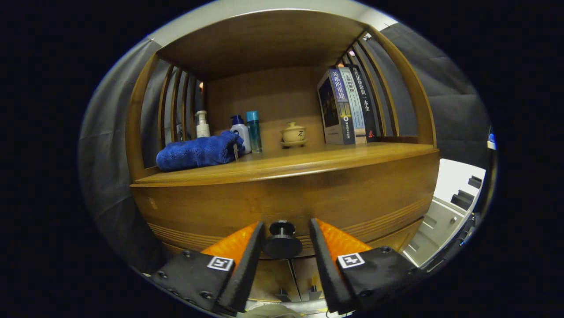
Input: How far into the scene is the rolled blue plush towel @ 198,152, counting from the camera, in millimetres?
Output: 221 millimetres
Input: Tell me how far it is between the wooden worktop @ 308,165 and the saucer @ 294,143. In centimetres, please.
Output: 28.3 centimetres
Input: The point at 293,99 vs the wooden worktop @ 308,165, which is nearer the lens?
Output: the wooden worktop @ 308,165
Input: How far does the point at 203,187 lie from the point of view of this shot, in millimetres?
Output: 143 millimetres
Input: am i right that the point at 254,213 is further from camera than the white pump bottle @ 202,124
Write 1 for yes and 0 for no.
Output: 0
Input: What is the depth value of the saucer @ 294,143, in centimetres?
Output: 42.3 centimetres
